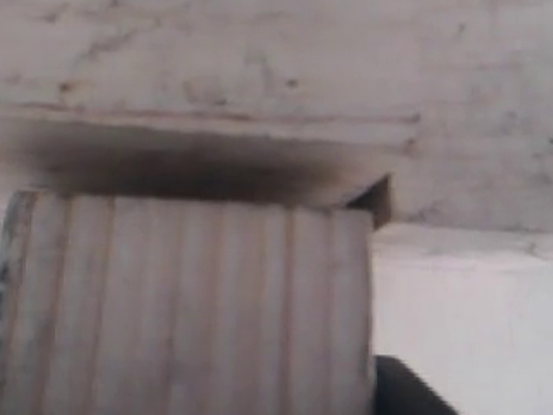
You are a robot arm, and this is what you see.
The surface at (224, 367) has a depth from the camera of 10.2 centimetres.
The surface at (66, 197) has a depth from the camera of 10.5 centimetres.
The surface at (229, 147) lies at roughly 10.8 centimetres from the camera.
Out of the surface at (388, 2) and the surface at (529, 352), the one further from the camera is the surface at (529, 352).
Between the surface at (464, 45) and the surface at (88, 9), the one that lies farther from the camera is the surface at (464, 45).
